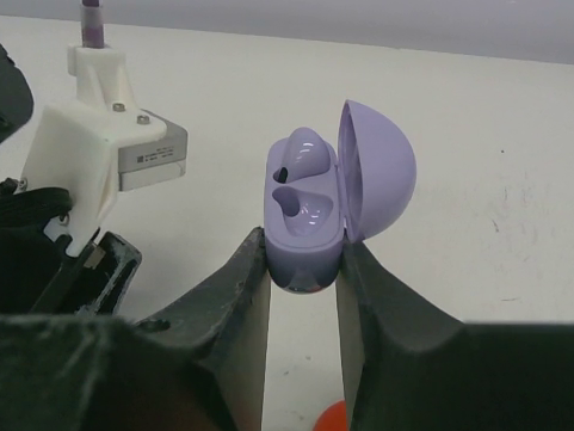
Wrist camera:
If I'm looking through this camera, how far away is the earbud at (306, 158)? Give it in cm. I'd estimate 13.0 centimeters.
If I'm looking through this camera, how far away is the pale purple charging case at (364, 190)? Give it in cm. I'd estimate 10.6 centimeters.
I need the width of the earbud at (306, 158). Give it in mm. I'd estimate 14 millimeters.
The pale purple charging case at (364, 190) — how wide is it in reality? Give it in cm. I'd say 4.5 centimeters.
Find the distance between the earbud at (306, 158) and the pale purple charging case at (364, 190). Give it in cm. I'd say 2.9 centimeters.
